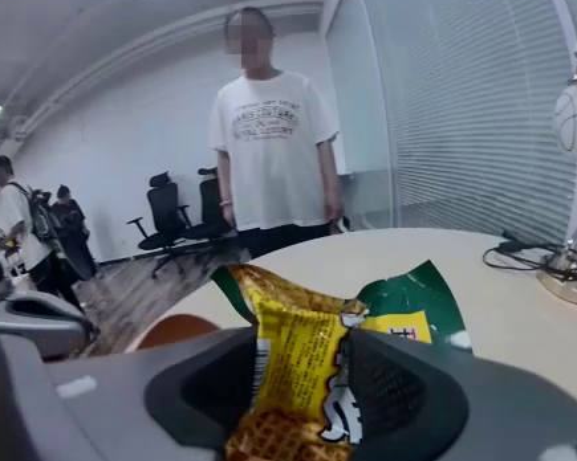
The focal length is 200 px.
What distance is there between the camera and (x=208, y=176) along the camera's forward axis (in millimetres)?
2427

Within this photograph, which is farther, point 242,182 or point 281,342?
point 242,182

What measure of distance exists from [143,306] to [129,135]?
223.9 cm

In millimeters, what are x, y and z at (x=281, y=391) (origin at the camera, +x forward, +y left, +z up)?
(86, 5, -81)

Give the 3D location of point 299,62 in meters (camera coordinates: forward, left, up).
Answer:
(1.905, -0.086, 1.918)

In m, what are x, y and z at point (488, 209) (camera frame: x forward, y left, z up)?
(0.512, -0.702, 0.075)

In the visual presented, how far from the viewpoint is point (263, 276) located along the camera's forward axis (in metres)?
0.112

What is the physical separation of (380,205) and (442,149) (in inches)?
31.87

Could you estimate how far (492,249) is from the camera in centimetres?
33.2

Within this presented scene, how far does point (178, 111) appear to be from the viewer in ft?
7.177

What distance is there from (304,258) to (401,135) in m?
0.995

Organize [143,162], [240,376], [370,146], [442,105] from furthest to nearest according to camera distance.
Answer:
[143,162] → [370,146] → [442,105] → [240,376]

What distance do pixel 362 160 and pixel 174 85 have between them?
2.495 m

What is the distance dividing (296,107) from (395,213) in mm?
958

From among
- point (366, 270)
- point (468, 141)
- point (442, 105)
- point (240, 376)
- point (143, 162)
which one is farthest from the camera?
point (143, 162)

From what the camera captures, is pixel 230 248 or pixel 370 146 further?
pixel 230 248

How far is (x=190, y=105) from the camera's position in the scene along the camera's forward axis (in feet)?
7.104

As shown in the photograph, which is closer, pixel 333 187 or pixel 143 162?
pixel 333 187

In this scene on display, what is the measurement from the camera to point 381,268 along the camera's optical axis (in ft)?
1.313

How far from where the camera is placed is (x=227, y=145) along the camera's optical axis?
0.804 metres

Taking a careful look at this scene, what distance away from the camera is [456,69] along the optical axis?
0.473 metres

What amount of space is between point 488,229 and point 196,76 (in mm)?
3088

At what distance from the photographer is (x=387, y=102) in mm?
1025
